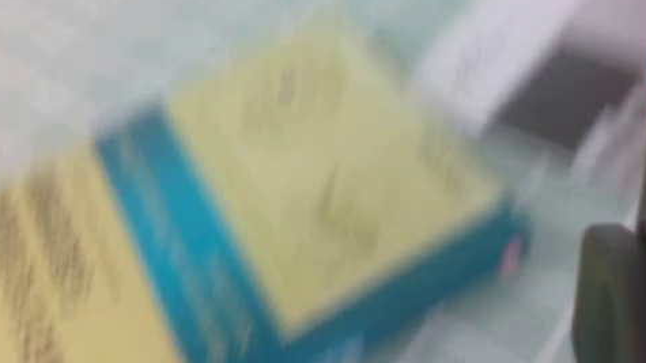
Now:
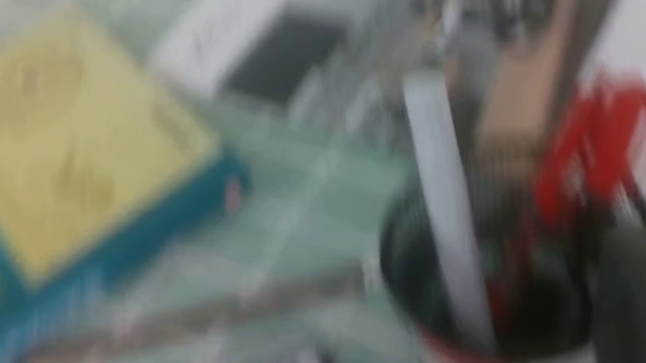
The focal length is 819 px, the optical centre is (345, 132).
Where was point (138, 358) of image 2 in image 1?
out of view
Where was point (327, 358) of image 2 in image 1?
out of view
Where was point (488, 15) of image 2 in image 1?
out of view
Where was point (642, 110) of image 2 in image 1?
out of view
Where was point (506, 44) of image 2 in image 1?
out of view
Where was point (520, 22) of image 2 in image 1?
out of view
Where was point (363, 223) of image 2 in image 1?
out of view
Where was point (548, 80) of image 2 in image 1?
out of view
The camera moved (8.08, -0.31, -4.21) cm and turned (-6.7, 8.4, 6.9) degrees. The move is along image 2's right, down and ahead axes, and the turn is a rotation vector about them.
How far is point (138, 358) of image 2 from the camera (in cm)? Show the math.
Same point in image 1: out of view, so can't triangulate
Estimated depth ~ 38.2 cm
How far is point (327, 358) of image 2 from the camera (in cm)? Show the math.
Same point in image 1: out of view, so can't triangulate
Estimated depth ~ 36.1 cm
